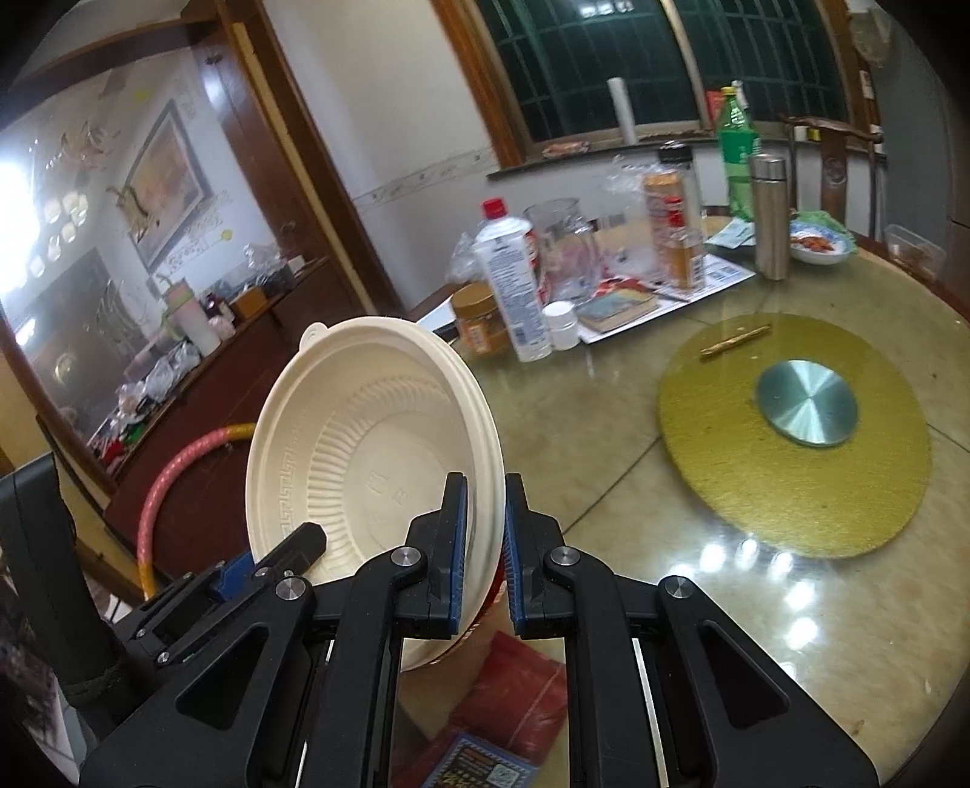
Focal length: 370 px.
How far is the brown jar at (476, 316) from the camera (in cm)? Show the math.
Real size ≈ 9.7 cm
Endpoints: (465, 285), (491, 354)
Size in pixels = √((491 - 465)² + (354 - 285)²) = 74 px
Distance from the camera = focal length · real size / size in pixels = 370 · 9.7 / 74 = 48.5 cm
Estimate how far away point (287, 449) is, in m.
0.185
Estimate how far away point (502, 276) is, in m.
0.395
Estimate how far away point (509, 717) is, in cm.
17.5
